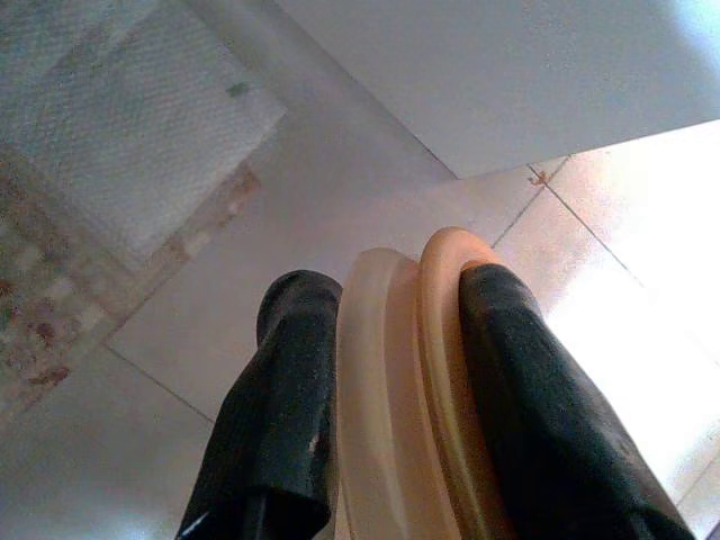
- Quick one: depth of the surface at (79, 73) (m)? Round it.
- 0.55 metres
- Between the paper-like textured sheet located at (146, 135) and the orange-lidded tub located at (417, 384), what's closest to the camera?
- the orange-lidded tub
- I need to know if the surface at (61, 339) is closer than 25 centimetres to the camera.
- no
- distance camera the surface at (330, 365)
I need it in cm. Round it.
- 7 centimetres
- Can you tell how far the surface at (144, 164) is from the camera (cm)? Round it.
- 58 centimetres
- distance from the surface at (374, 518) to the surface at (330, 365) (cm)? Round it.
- 2 centimetres
